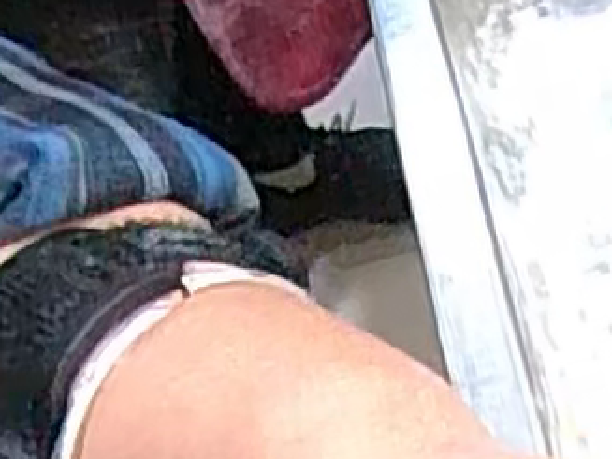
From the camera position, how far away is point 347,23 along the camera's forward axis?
2.545 ft

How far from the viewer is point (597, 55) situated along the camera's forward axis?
0.350 meters

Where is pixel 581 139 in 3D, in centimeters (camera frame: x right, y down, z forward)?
(7.0, -2.3, 34.2)

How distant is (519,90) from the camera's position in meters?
0.347

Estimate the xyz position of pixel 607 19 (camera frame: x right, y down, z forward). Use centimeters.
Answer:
(7.9, -5.5, 35.1)

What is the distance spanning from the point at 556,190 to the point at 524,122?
0.069 ft

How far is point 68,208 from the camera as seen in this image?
260 mm

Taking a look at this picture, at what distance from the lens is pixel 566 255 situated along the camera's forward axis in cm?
32.3

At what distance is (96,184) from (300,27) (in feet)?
1.703

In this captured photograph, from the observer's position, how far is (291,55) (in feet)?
2.531

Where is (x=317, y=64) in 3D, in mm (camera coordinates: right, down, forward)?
(7, -94, 778)

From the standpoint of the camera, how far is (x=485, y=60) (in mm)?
349

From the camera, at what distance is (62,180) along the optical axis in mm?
260

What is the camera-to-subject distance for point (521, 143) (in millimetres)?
339
